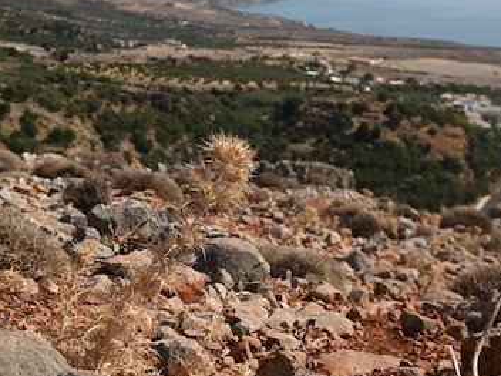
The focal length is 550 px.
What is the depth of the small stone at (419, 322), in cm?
490.2
